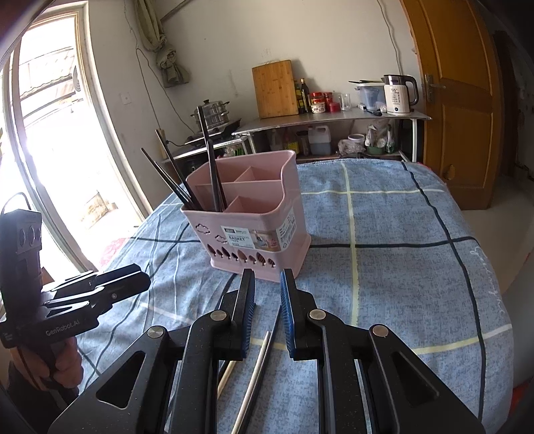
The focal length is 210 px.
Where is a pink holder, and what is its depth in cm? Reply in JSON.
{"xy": [260, 232], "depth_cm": 21.9}
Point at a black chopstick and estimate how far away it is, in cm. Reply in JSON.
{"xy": [195, 202], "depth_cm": 27.7}
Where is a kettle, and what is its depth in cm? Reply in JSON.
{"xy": [395, 89], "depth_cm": 74.1}
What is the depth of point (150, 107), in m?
1.197
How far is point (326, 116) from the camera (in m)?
1.080
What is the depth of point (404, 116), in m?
0.787
